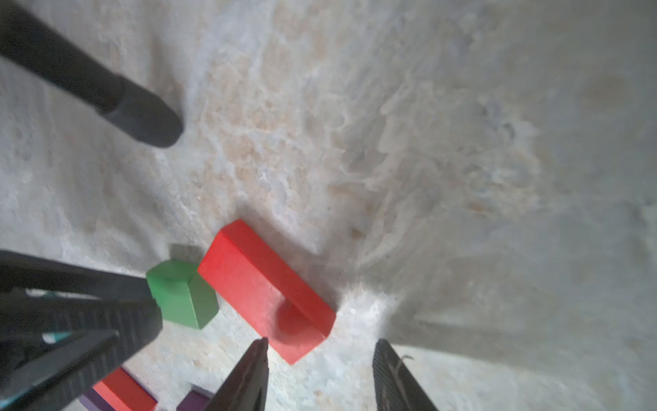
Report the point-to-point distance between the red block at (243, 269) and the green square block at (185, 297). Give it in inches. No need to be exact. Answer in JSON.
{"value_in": 2}
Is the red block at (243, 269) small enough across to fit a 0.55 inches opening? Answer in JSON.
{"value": false}
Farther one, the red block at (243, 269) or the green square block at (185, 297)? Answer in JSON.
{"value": "green square block"}
